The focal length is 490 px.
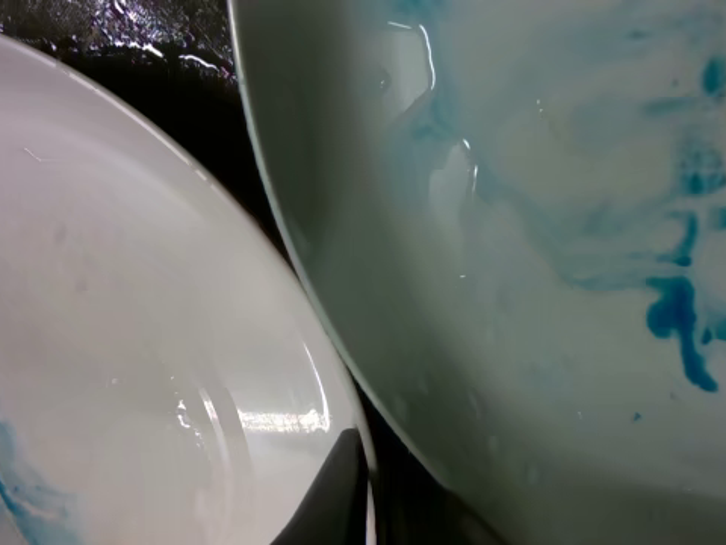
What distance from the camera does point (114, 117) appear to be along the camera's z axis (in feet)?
0.320

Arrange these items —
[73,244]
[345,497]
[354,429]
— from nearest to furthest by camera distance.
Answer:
[345,497]
[354,429]
[73,244]

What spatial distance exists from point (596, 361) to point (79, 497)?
0.132m

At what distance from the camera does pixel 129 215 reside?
0.103 m

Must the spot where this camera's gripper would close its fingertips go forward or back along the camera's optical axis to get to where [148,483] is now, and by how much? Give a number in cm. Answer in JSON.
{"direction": "forward", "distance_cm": 2.7}

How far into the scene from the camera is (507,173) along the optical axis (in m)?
0.081

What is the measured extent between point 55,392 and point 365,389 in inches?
3.32

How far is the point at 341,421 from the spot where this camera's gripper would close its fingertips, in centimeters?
0.9

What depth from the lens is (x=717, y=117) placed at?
7.5cm

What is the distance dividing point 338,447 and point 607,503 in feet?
0.179

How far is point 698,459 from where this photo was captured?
86mm

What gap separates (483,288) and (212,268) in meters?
0.054

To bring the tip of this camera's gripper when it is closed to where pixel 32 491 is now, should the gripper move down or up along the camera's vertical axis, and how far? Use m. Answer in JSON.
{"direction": "down", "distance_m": 0.025}

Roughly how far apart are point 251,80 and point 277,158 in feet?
0.046

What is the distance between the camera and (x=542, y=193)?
0.082 m

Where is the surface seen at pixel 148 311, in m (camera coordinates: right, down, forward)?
(-0.047, 0.009, 0.110)

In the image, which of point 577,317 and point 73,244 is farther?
point 73,244

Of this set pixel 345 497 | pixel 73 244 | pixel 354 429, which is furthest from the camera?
pixel 73 244

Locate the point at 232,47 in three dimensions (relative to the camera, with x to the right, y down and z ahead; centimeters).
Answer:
(-2.4, -4.1, 8.9)

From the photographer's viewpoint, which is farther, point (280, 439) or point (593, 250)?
point (280, 439)

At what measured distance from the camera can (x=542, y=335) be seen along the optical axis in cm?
8.8

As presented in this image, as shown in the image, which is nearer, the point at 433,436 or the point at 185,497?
the point at 433,436

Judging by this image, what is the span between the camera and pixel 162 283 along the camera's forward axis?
10.6cm

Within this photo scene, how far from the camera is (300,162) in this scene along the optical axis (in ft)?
0.299

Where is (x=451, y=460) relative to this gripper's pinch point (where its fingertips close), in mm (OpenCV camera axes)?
(15, 1, -2)

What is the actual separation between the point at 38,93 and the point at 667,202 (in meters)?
0.122

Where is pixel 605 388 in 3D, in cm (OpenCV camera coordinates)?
(4.4, 2.1, 8.8)
